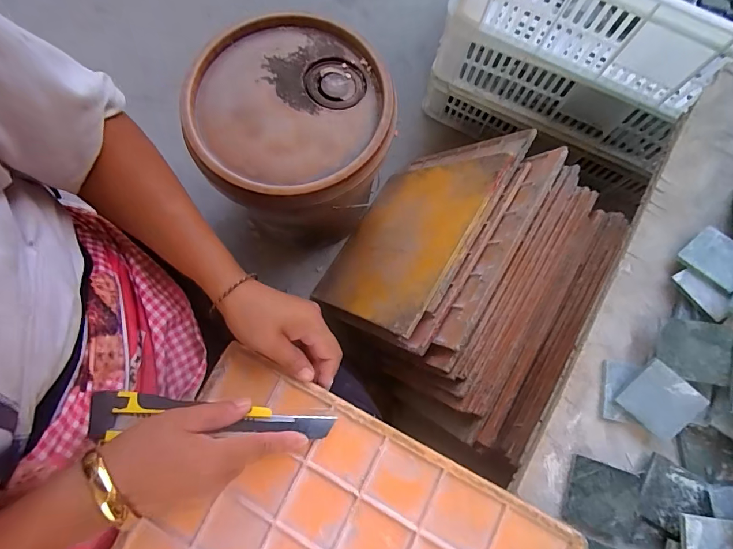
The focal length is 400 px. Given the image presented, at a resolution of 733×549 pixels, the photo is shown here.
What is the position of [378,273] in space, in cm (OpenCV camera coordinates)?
(1.9, -0.2, 69.5)

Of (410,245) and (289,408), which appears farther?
(410,245)

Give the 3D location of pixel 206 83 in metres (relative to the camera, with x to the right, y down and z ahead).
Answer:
(-0.223, -0.266, 0.545)

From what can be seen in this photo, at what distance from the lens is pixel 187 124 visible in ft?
1.649

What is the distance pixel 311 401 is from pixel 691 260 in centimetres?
35.4

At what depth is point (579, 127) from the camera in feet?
2.369

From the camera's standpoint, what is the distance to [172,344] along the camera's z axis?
358 mm

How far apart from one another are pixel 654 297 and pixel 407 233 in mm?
394

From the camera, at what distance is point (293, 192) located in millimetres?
519

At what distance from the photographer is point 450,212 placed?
2.098 ft

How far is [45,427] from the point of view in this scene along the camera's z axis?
27.6cm

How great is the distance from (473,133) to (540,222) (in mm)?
403

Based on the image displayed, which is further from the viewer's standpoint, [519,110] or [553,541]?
[519,110]

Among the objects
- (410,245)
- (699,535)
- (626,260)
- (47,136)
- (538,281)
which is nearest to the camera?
(47,136)

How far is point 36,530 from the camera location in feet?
0.797

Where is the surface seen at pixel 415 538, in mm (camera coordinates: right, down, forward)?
(38, 205, 318)

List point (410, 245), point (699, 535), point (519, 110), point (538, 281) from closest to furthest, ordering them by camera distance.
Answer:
point (699, 535), point (538, 281), point (410, 245), point (519, 110)

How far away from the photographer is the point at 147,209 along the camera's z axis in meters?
0.329

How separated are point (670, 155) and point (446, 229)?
0.943 ft

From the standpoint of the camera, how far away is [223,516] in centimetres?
33.2

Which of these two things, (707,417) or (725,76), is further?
(725,76)

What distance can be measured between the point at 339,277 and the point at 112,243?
43.1cm

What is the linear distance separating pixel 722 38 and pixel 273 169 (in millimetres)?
558
